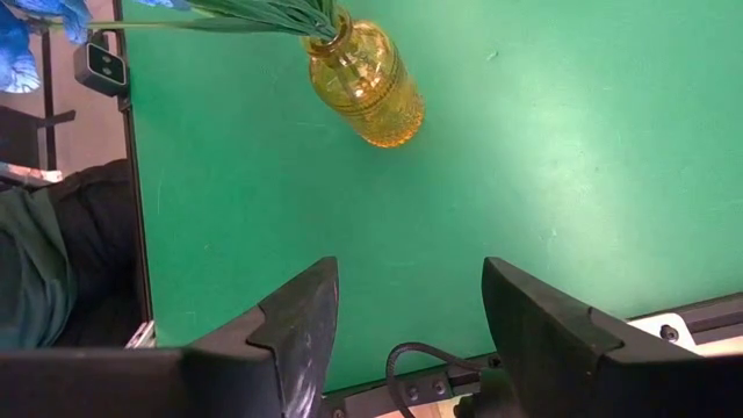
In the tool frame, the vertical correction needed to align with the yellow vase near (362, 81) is 4.9 cm up.
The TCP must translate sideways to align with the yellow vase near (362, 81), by 1.9 cm to the left.
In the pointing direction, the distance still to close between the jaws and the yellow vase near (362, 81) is 14.7 cm.
